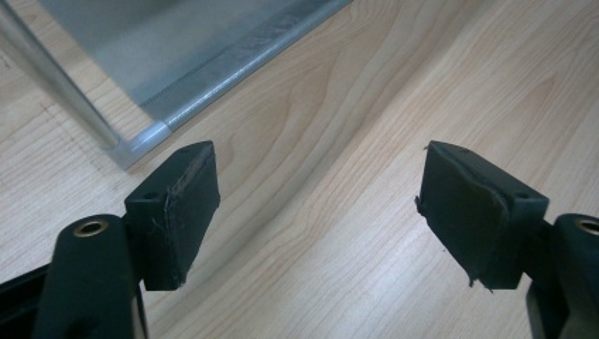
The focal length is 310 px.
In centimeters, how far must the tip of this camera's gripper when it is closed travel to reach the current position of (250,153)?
9.5

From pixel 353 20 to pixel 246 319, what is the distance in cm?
23.0

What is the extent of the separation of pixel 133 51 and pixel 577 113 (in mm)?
347

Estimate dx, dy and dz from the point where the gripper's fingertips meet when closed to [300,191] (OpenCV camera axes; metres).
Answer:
(-0.004, 0.018, 0.084)

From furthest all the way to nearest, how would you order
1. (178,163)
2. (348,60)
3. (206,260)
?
(348,60) → (206,260) → (178,163)

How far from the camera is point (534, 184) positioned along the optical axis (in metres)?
0.22

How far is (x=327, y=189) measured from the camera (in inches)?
7.67

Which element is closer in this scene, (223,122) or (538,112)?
(223,122)

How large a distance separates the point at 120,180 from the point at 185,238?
0.12 meters

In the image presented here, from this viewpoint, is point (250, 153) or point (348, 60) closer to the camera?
point (250, 153)

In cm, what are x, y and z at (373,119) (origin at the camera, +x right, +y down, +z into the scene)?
(5.3, -3.6, 21.8)

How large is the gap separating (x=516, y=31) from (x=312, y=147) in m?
0.23

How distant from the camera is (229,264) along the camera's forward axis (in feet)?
0.56

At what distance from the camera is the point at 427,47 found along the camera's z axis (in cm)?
25.1

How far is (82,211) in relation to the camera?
168mm

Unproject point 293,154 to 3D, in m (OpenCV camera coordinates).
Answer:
(-0.004, -0.010, 0.199)

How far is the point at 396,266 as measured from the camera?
0.18 m

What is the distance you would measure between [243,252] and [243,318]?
0.113ft

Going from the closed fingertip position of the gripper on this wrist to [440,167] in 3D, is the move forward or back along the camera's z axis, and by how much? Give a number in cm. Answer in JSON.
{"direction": "back", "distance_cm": 3.1}

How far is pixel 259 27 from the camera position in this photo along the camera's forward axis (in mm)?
228

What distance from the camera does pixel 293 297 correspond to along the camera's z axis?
170 mm

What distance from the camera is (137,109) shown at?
0.19 meters

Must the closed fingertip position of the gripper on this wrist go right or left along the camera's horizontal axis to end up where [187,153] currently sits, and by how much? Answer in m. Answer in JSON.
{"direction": "left", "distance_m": 0.041}

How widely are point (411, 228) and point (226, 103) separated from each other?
14.5cm

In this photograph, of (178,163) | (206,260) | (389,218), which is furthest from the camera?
(389,218)

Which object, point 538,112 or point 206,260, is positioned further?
point 538,112

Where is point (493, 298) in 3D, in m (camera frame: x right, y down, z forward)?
(0.120, 0.080, 0.188)
